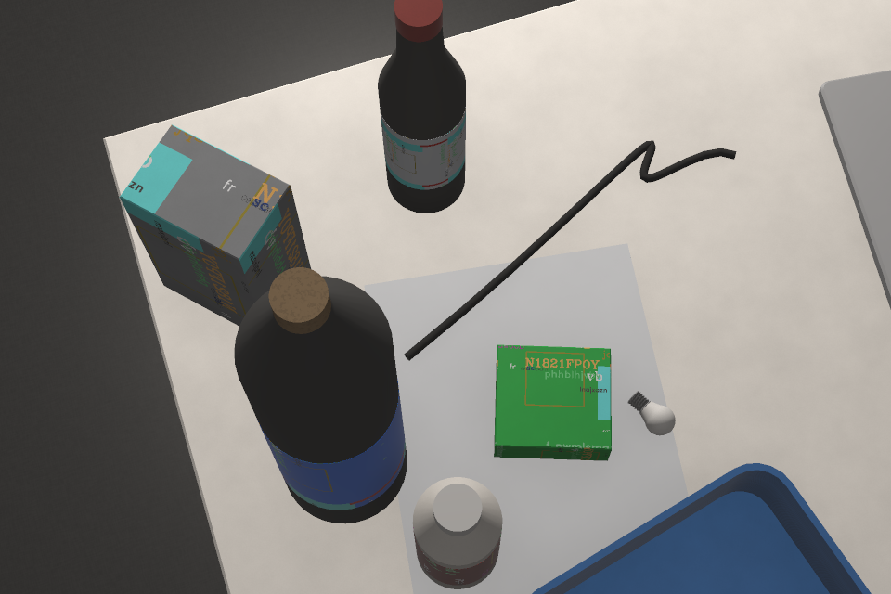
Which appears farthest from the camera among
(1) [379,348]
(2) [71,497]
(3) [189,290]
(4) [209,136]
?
(2) [71,497]

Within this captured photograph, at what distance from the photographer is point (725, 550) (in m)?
0.95

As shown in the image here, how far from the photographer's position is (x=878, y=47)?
1.11 metres

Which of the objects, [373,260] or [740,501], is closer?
[740,501]

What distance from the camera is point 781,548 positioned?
95.4 centimetres

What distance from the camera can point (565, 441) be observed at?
3.140ft

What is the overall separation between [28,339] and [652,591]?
130.6 cm

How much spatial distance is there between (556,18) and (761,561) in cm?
46.0

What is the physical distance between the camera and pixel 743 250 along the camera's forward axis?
3.424ft

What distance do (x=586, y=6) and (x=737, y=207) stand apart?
211 mm

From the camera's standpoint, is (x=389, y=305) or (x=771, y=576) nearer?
(x=771, y=576)

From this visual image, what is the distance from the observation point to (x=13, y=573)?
1880 mm

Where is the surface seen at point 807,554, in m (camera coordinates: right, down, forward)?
(0.246, 0.175, 0.944)

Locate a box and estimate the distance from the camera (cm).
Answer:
(213, 224), 89.0 cm

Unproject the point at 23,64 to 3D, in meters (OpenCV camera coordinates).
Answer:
(-0.663, -0.366, 2.184)

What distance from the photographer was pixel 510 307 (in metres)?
1.03

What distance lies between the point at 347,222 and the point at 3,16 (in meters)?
1.38

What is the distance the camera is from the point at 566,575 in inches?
35.13
